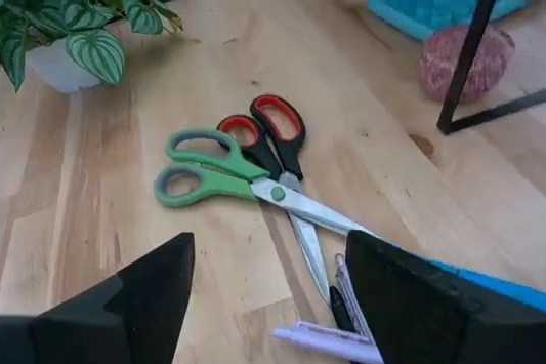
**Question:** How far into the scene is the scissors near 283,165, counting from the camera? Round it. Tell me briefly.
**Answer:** Roughly 27 centimeters from the viewpoint.

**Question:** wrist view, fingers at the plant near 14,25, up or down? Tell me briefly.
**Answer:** Go up.

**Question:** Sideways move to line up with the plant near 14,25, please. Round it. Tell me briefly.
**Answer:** 23 centimeters left to line up with the plant near 14,25.

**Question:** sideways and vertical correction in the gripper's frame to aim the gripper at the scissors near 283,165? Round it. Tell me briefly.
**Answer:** You'd move 3 centimeters right and 2 centimeters down.

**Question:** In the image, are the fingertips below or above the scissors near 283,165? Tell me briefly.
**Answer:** The fingertips appear below the scissors near 283,165 in the image.

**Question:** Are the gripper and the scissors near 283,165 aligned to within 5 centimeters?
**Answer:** Yes

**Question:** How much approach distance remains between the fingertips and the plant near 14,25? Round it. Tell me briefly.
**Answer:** About 26 centimeters along the axis.

